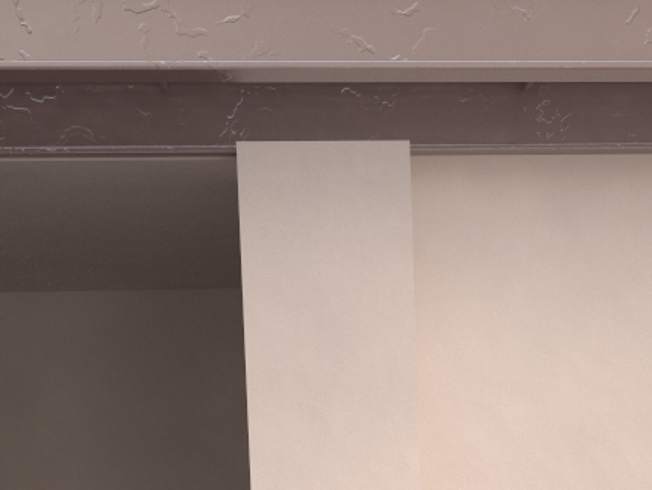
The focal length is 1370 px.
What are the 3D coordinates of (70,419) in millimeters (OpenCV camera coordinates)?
(-1055, 716, 5763)

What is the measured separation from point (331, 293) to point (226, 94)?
57cm

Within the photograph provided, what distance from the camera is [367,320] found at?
10.7ft

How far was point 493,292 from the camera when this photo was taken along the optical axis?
3.47m

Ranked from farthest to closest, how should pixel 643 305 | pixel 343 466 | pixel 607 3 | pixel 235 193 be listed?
pixel 235 193 > pixel 643 305 > pixel 343 466 > pixel 607 3

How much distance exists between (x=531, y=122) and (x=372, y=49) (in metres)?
0.82

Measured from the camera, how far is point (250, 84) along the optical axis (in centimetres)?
351

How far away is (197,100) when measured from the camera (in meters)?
3.50

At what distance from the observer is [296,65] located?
278 centimetres

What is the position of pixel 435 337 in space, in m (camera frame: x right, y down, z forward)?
(0.27, 0.23, 3.45)

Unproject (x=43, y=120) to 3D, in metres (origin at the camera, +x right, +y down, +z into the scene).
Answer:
(-0.66, -0.27, 3.48)

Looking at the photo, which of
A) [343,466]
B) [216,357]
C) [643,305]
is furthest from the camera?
[216,357]

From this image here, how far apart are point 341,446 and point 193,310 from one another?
271cm

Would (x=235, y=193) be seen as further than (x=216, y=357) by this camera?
No

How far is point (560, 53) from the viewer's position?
111 inches

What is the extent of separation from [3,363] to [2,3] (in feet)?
10.5

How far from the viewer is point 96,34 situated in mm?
2802

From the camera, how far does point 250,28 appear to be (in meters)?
2.82

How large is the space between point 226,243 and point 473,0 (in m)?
2.04

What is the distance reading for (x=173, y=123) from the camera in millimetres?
3489

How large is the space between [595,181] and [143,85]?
1.12 meters

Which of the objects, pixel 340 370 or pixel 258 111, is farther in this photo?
pixel 258 111

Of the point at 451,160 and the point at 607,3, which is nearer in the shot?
the point at 607,3
